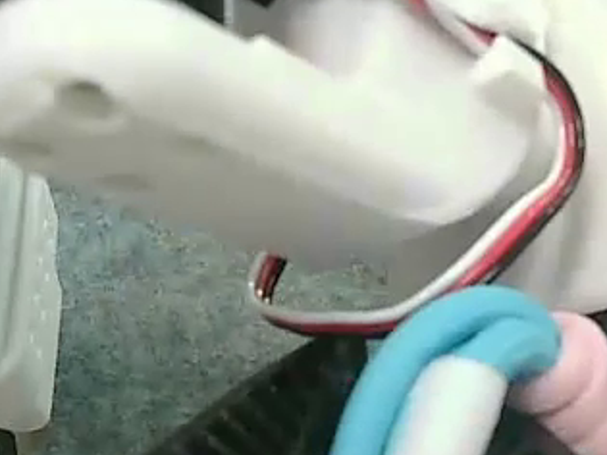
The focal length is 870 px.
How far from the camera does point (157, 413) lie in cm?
26.8

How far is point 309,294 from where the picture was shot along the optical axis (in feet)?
0.928

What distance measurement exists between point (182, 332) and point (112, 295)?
2.4 cm

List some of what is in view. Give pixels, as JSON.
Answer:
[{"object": "blue cord", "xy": [421, 359]}]

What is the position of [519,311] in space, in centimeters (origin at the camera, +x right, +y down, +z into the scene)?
(2.8, 1.1, 11.2)

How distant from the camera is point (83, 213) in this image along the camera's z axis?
0.947ft

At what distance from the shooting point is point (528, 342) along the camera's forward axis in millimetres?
109

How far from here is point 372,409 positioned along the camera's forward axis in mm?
100

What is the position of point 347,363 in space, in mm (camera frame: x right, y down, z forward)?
(7, 20, 130)

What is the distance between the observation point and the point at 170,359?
0.901ft

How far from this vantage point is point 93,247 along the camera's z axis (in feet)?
0.935

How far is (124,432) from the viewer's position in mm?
265

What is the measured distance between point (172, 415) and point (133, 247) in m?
0.055
